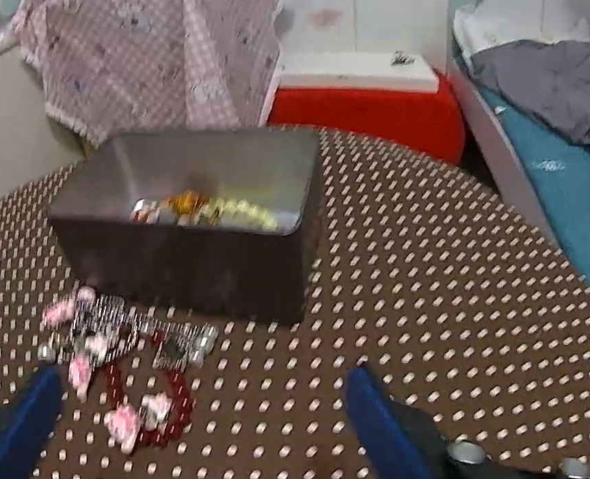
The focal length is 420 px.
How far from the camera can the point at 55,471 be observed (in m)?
0.155

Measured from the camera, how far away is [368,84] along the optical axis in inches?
53.19

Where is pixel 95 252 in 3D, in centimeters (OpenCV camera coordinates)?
(-10.7, 0.7, 21.1)

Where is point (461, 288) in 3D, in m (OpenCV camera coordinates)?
(0.102, 0.028, 0.241)

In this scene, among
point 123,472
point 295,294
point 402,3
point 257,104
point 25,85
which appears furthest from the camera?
point 402,3

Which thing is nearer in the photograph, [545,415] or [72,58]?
[545,415]

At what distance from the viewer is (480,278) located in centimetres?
24.7

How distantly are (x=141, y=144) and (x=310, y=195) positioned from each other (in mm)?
133

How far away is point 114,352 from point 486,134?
1224mm

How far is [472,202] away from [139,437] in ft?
0.881

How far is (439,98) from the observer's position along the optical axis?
1.306 m

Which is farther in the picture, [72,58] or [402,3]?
[402,3]

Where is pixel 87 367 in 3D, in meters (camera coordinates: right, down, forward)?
(-0.105, 0.067, 0.193)

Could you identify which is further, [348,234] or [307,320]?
[348,234]

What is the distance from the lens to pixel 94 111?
1014 mm

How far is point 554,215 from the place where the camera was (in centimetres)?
74.7

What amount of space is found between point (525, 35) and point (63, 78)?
1.594 meters

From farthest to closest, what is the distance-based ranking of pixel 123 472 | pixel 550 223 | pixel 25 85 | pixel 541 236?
pixel 25 85 > pixel 550 223 > pixel 541 236 > pixel 123 472

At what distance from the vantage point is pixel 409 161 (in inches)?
13.26

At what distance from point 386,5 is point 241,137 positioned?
1.481 m

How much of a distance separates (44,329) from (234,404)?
0.129 meters

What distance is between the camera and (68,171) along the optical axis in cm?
36.1

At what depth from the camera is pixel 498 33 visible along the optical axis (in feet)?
4.259
